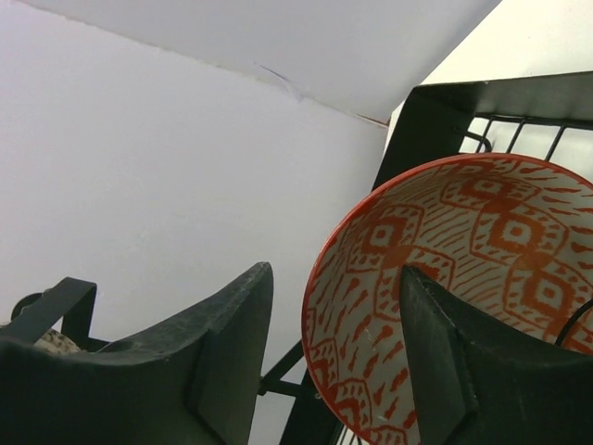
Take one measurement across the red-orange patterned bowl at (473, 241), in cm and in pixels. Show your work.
Physical size ≈ 10.8 cm
Edges: (313, 379), (581, 178)
Size in pixels = √((581 − 313)² + (379 − 178)²) = 335 px
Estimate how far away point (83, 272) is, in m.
0.463
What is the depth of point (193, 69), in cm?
53.6
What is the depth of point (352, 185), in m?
0.579
